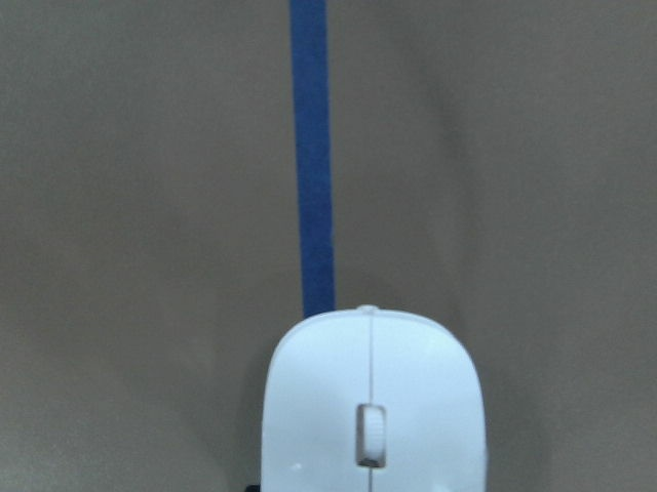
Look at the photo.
Quick one: depth of the spot at pixel [524, 456], in m? Number only. 0.159
Check whether the spot at pixel [279, 109] lies at a greater depth than the spot at pixel [156, 394]. Answer yes or no. No.
How far is it from the spot at pixel [357, 16] over to the spot at pixel [563, 450], in m? Number only. 0.151
Report the depth value at the spot at pixel [357, 16]. (Unit: m) Number only. 0.132
How far is the spot at pixel [279, 109] from the spot at pixel [156, 394], in m? Number only. 0.104
Let me know the depth of the spot at pixel [293, 48]. (Unit: m) Number only. 0.135
What distance is the spot at pixel [283, 255] from the camera at, in m? Number only. 0.149
